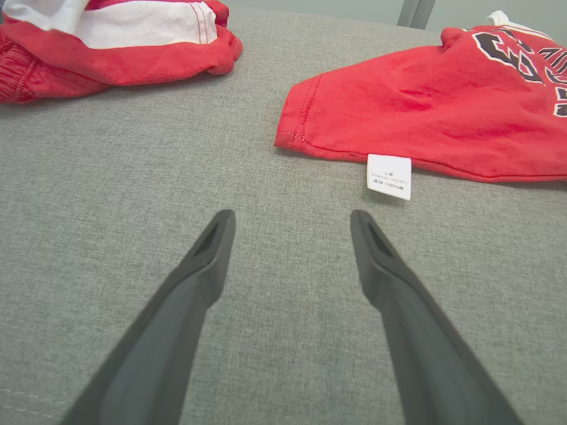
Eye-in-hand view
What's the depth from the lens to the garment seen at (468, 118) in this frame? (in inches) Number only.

7.9

